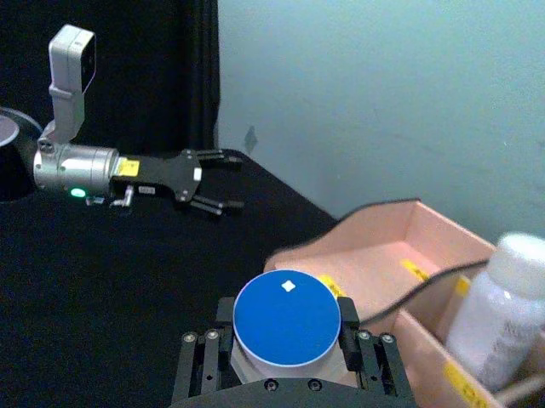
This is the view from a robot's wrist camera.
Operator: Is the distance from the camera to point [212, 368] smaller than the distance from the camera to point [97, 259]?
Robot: Yes.
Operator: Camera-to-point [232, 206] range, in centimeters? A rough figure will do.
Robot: 38
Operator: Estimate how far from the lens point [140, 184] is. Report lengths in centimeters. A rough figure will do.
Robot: 38
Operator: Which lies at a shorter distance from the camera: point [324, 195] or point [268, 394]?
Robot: point [268, 394]
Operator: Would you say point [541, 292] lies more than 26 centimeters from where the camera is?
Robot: No.
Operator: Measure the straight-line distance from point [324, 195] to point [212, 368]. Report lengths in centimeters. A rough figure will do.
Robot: 55
